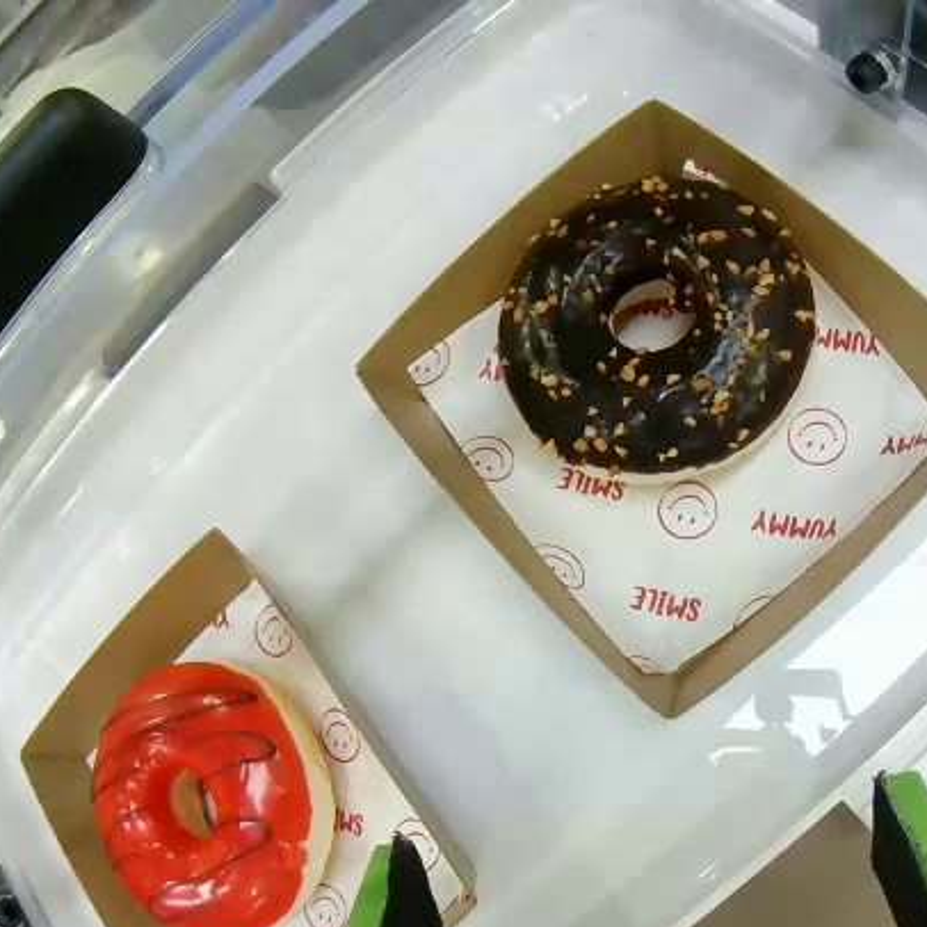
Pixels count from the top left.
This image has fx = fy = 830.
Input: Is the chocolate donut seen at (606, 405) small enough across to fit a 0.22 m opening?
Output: Yes
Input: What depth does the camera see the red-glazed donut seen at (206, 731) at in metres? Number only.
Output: 0.236
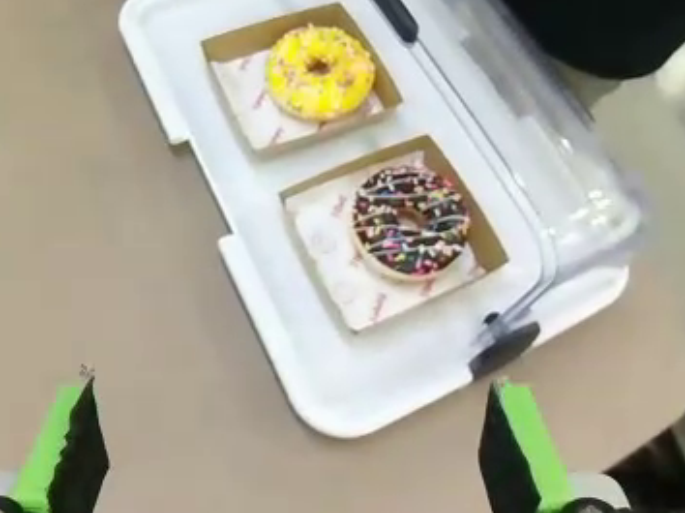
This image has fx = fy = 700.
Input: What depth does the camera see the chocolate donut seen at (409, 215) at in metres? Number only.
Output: 0.529
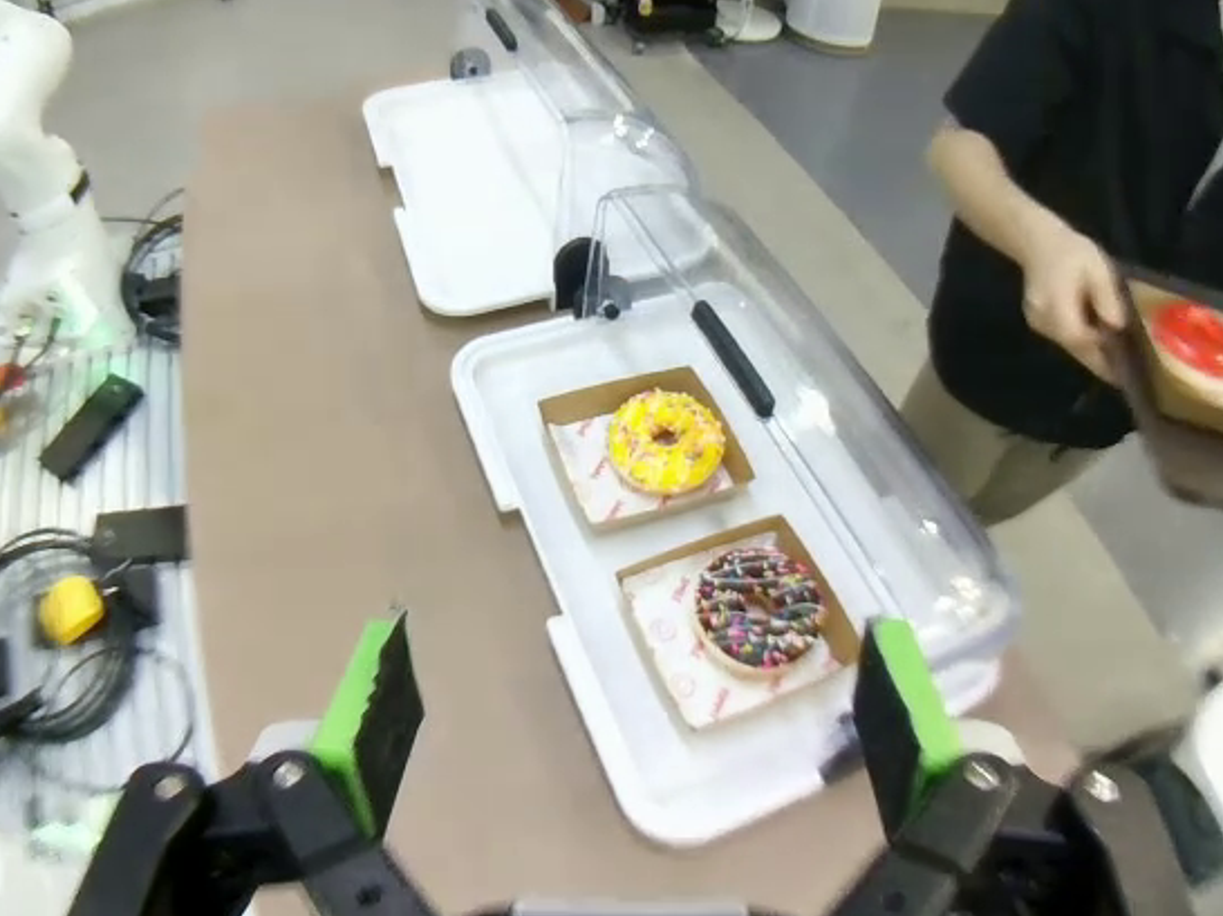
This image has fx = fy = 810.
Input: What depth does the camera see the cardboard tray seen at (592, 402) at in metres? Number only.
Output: 0.682
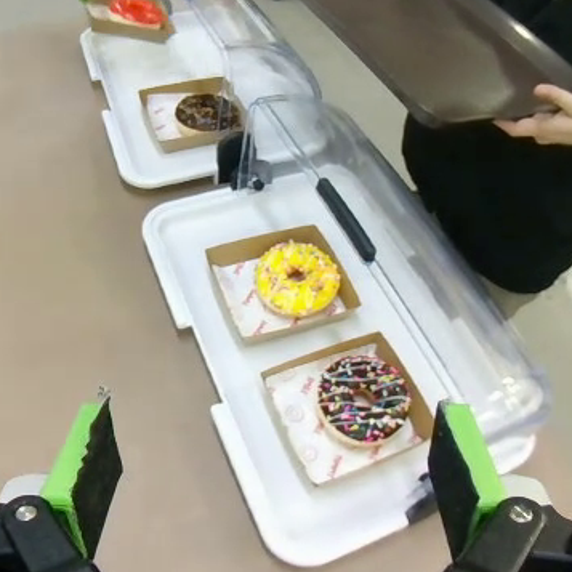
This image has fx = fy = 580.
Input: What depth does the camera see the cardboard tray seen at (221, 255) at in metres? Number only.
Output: 0.672
